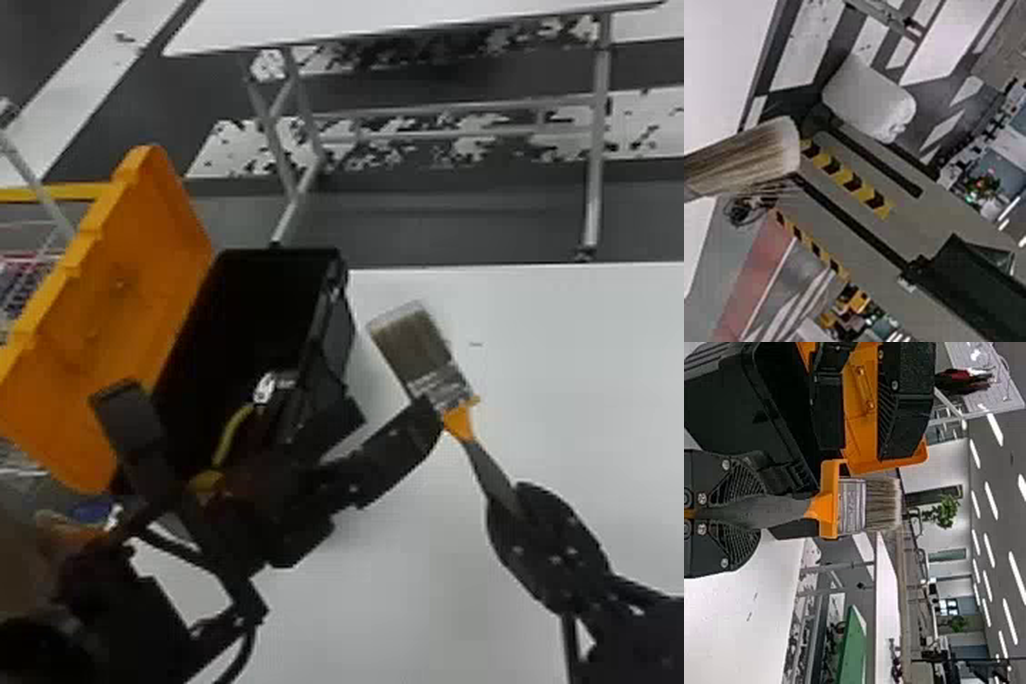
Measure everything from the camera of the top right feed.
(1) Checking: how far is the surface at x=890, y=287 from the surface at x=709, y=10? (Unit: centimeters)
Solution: 254.1 centimeters
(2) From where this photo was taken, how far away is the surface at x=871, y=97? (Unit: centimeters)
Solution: 254.8 centimeters
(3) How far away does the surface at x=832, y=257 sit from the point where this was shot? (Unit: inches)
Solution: 115.7 inches
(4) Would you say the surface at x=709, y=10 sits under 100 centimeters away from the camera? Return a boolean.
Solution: True
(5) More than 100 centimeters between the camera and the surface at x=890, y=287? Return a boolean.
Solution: True
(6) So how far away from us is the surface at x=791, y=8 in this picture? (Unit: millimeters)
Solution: 1892 millimeters
